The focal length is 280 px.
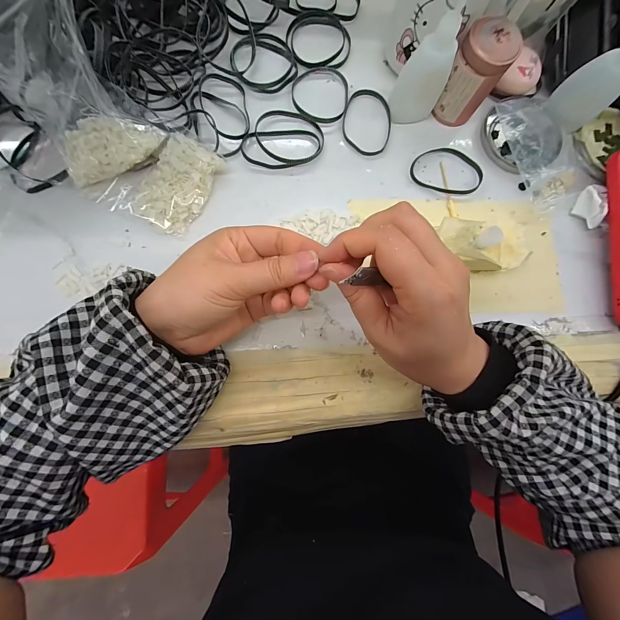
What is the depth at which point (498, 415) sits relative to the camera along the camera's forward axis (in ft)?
0.546

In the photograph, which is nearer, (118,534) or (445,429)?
(445,429)

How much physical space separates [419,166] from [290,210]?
13.7cm

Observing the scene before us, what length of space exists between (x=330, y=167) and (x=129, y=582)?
4.303ft

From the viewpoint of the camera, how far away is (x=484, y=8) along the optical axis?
0.245 m

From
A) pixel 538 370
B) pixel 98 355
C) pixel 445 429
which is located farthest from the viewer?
pixel 445 429

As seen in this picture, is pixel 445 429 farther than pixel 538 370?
Yes

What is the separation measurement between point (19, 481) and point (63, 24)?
0.910 ft

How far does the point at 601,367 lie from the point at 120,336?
0.391 meters

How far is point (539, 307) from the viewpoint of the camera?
26.4cm

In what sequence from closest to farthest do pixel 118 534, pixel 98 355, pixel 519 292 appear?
pixel 98 355 → pixel 519 292 → pixel 118 534

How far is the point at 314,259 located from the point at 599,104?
0.327 m

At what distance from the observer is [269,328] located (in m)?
0.241

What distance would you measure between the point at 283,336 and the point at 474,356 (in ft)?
0.471

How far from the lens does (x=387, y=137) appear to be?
27.4 centimetres

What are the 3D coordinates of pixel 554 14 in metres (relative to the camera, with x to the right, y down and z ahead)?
(0.238, -0.287, 0.271)

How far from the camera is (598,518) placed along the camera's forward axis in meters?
0.204

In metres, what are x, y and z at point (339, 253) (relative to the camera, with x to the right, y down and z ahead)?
(0.017, -0.032, 0.157)

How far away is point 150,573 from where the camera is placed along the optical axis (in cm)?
90.5

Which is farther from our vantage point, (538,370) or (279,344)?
(279,344)

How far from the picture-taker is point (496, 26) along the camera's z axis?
22.4cm

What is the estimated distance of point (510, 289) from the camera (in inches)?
10.39

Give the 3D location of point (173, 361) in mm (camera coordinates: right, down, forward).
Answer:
(-79, 30, 161)
